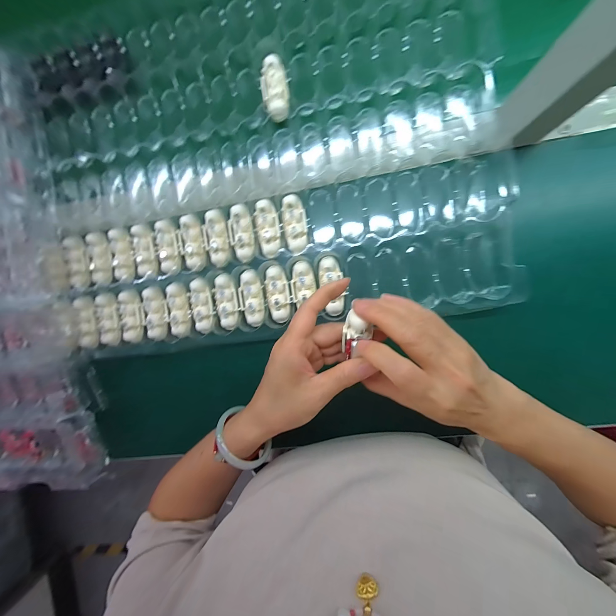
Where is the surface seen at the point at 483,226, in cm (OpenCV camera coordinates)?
(18.3, -8.5, 27.1)

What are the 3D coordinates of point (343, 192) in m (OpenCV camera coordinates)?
(0.039, -0.127, 0.287)

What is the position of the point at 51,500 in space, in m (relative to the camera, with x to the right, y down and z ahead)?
(-1.026, 0.769, 1.040)

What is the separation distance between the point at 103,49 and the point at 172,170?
0.156 m

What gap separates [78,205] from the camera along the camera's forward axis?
1.079ft

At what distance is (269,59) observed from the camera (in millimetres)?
280

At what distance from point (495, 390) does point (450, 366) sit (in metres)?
0.062

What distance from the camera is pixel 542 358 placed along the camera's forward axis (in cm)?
29.5

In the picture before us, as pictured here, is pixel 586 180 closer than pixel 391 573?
No

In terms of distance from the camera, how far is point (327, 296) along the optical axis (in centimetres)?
21.8

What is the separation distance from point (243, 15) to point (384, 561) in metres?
0.519

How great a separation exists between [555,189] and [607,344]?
0.173 m

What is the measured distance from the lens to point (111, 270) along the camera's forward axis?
1.038ft

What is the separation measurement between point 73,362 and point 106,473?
137mm

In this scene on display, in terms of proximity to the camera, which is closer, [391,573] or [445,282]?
[391,573]

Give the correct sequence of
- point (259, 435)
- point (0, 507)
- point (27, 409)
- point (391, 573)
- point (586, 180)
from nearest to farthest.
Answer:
point (391, 573), point (259, 435), point (586, 180), point (27, 409), point (0, 507)

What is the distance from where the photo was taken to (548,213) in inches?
10.70

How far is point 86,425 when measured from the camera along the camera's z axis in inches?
11.80

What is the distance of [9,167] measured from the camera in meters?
0.271

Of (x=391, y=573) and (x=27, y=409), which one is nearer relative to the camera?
(x=391, y=573)

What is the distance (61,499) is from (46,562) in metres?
0.298

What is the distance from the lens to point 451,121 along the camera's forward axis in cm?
27.2

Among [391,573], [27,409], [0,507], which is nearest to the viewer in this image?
[391,573]
